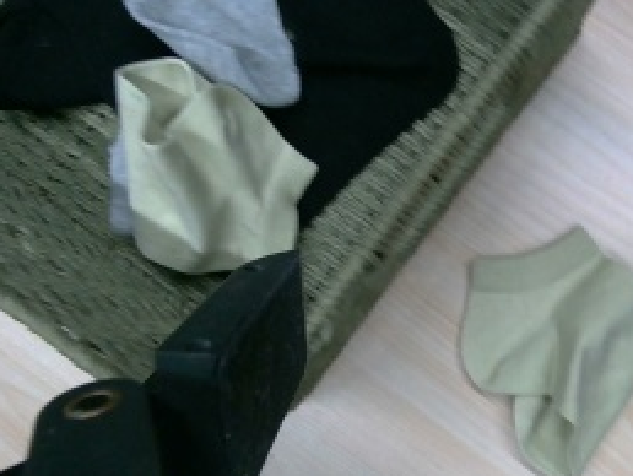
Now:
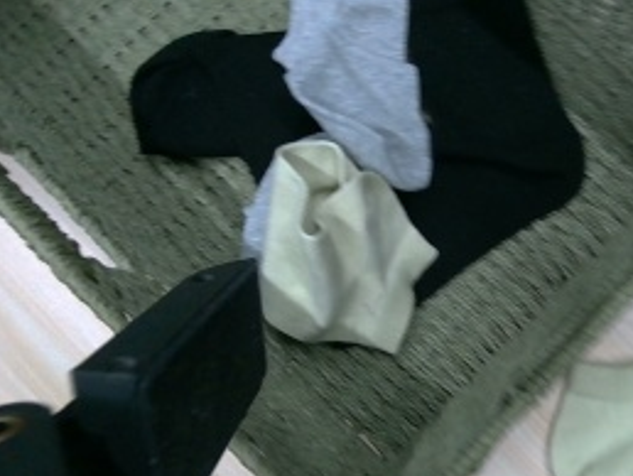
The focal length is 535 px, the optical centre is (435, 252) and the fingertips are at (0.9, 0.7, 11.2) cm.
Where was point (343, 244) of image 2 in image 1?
[205, 162]
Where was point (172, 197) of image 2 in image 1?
[43, 154]
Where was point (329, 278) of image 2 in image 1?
[189, 193]
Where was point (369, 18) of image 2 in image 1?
out of view
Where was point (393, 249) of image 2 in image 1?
[269, 167]
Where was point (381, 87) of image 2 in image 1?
[237, 7]
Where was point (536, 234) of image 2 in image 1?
[417, 135]
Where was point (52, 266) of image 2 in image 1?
out of view
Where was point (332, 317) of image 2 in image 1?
[209, 242]
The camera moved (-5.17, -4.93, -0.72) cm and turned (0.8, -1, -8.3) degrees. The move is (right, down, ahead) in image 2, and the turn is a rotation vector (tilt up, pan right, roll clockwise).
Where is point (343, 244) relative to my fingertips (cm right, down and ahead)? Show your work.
Same point in image 1: (205, 162)
Lens distortion: small
Without the rotation = (205, 162) rotated by (-0.8, 1, 8.3) degrees = (231, 139)
Parallax in x = 231 - 343 = -112 px
Pixels from centre = 231 - 435 = -204 px
Depth = (focal length * move right - pixels from centre * move ahead) / parallax = (535 * (-5.17) - (-204) * (-0.72)) / (-112) = (-2765.95 - 146.88) / (-112) = -2912.83 / (-112) = 26.0 cm
Right of the camera = (x - centre x) * depth / focal length = (343 - 435) * 26.0 / 535 = -4.5 cm
Down from the camera = (y - centre y) * depth / focal length = (244 - 252) * 26.0 / 535 = -0.4 cm
From the fingertips = (right, down, depth) - fingertips = (-4.5, -0.4, 26.0) - (0.9, 0.7, 11.2) = (-5.4, -1.1, 14.8) cm
Would the fingertips close on that exact spot? no
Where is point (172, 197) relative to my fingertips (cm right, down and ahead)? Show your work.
Same point in image 1: (43, 154)
Lens distortion: small
Without the rotation = (43, 154) rotated by (-0.8, 1, 8.3) degrees = (76, 109)
Parallax in x = 76 - 172 = -96 px
Pixels from centre = 76 - 435 = -359 px
Depth = (focal length * move right - pixels from centre * move ahead) / parallax = (535 * (-5.17) - (-359) * (-0.72)) / (-96) = (-2765.95 - 258.48) / (-96) = -3024.43 / (-96) = 31.5 cm
Right of the camera = (x - centre x) * depth / focal length = (172 - 435) * 31.5 / 535 = -15.5 cm
Down from the camera = (y - centre y) * depth / focal length = (197 - 252) * 31.5 / 535 = -3.2 cm
From the fingertips = (right, down, depth) - fingertips = (-15.5, -3.2, 31.5) - (0.9, 0.7, 11.2) = (-16.4, -3.9, 20.3) cm
Would the fingertips close on that exact spot? no
